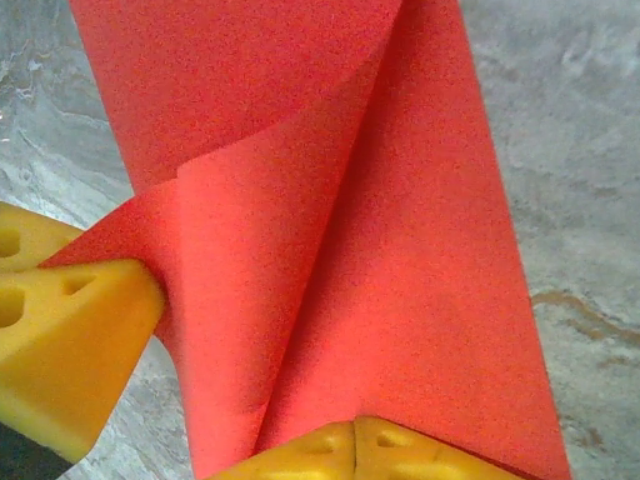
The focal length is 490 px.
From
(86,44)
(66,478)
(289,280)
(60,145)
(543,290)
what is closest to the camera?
(543,290)

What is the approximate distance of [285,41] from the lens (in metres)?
0.078

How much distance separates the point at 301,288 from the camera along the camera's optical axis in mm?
87

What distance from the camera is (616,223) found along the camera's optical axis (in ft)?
0.169

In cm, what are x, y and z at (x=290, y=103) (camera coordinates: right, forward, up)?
(-0.5, 8.2, 2.2)

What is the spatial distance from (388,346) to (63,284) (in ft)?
0.213

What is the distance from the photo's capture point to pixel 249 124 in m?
0.091

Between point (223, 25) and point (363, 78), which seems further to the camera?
point (223, 25)

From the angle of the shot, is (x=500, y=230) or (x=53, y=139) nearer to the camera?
(x=500, y=230)

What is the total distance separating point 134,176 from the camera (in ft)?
0.428

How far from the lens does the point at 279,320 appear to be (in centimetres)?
9.0

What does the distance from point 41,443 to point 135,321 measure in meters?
0.028

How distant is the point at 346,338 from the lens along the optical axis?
85mm

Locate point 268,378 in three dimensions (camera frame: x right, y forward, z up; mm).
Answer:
(-11, 101, -29)

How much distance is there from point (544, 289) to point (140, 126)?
0.100 m

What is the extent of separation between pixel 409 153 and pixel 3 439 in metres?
0.087

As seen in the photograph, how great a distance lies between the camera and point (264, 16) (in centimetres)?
8.0

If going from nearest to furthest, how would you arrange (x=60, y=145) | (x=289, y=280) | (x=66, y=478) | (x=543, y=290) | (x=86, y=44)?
1. (x=543, y=290)
2. (x=289, y=280)
3. (x=86, y=44)
4. (x=60, y=145)
5. (x=66, y=478)

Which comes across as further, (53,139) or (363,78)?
(53,139)

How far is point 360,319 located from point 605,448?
40mm

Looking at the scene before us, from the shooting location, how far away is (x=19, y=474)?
9.7cm

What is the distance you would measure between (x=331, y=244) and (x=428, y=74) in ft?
0.101

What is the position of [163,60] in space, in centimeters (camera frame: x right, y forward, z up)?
(-3.3, 10.6, 3.8)
